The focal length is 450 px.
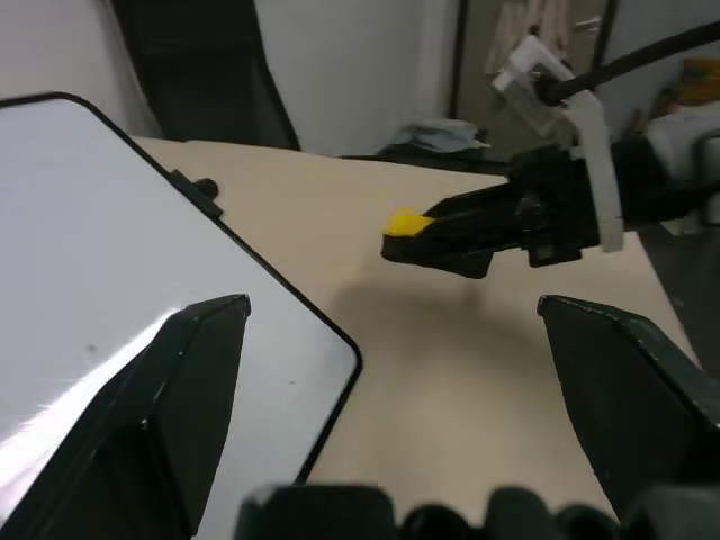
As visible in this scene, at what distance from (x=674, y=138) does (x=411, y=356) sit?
0.183 m

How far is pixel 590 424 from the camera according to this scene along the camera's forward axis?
8.1 centimetres

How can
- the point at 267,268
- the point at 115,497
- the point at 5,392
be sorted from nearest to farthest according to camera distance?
1. the point at 115,497
2. the point at 5,392
3. the point at 267,268

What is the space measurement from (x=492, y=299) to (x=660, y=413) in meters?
0.280

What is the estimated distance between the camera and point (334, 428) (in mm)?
237

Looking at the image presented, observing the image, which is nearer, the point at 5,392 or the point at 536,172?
the point at 5,392

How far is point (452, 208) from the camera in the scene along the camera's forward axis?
0.269 metres

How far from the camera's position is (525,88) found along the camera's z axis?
199mm

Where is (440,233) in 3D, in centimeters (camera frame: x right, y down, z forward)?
(4.7, -2.3, 25.9)

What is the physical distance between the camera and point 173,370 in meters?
0.065

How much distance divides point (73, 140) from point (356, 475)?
0.735 feet

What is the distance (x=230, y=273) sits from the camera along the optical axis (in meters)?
0.247

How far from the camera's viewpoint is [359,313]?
32.5cm

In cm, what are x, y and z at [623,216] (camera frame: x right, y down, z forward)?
(13.2, -2.9, 22.0)

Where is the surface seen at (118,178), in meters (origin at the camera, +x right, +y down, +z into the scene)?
(-0.129, -0.051, 0.234)

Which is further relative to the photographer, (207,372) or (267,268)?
(267,268)

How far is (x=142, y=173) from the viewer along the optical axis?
248 millimetres

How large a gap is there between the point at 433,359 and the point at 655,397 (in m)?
0.222

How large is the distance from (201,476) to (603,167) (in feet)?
0.699

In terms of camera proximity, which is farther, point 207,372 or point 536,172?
point 536,172

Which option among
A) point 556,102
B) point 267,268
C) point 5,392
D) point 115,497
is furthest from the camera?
point 267,268

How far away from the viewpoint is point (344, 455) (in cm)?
22.3

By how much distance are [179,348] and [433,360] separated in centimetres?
23.2
